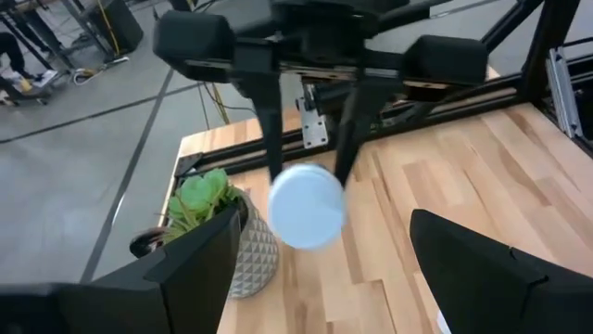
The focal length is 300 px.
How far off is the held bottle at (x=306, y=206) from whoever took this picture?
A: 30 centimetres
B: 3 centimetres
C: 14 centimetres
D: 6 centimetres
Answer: C: 14 centimetres
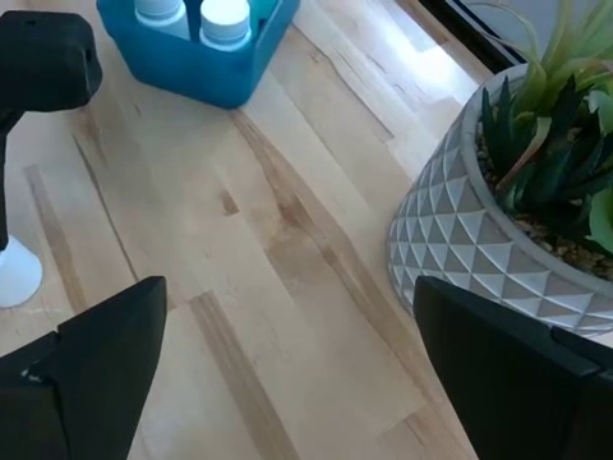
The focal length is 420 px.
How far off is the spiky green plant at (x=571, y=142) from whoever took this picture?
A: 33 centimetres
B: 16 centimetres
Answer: B: 16 centimetres
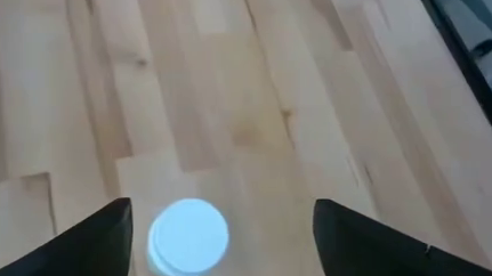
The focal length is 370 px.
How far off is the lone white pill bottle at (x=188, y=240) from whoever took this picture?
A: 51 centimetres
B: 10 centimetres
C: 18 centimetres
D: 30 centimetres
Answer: C: 18 centimetres
